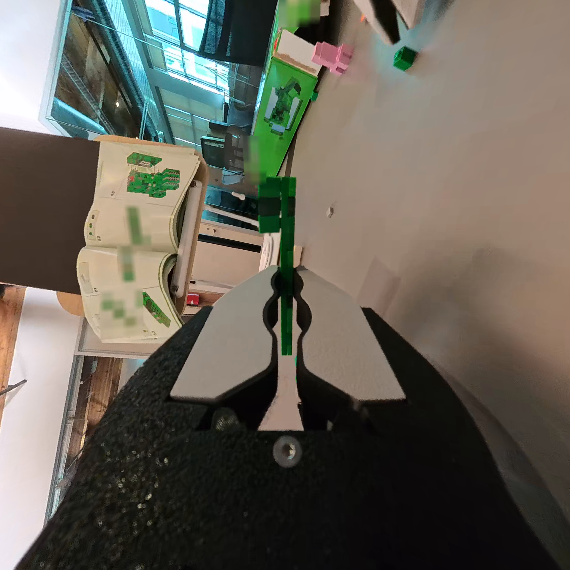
point (90, 151) vs point (111, 38) nearer = point (90, 151)
point (254, 371) distance from viewpoint (centimeters) = 7.0
3D dist point (254, 371) to point (564, 224) (centimeters) = 10.8
point (90, 151) → point (353, 503) length (centimeters) = 61.7
camera range to point (168, 409) (centimeters) = 6.1
camera-to-point (234, 121) distance (centimeters) = 371.3
range to point (353, 503) (centimeters) = 4.3
Distance (point (234, 121), point (111, 38)) (centimeters) = 208.7
